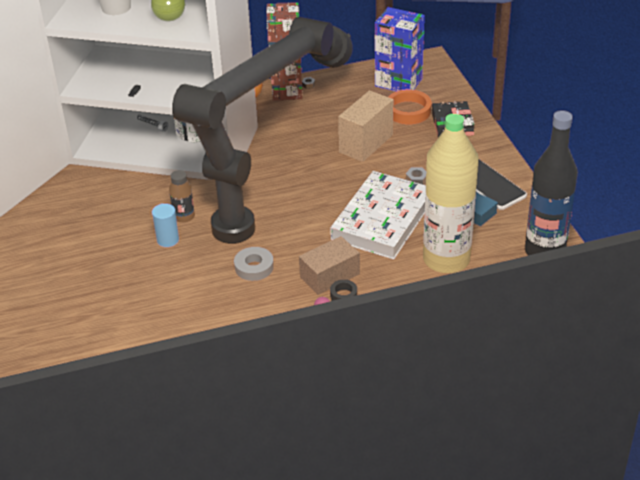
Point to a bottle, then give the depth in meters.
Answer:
(552, 192), 1.983 meters

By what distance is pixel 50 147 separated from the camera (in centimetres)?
229.0

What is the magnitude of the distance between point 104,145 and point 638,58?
89.08 inches

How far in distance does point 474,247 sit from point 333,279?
0.930 ft

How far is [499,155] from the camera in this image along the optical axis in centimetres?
234.1

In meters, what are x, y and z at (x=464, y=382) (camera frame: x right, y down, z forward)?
(0.238, 0.235, 1.878)

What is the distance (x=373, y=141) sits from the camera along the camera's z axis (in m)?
2.341

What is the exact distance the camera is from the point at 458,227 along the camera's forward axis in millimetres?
2009

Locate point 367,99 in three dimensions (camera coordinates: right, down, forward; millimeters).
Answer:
(98, -289, 2345)

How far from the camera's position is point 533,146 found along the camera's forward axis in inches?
141.65

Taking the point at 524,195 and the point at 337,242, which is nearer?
the point at 337,242

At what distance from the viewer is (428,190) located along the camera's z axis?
198.7cm

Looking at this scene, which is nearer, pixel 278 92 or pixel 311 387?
pixel 311 387

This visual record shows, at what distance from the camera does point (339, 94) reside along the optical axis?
2.525m

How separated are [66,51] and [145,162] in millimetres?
270

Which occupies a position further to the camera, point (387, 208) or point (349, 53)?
point (349, 53)

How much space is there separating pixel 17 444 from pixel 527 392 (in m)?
0.845

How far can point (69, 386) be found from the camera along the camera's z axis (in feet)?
5.317
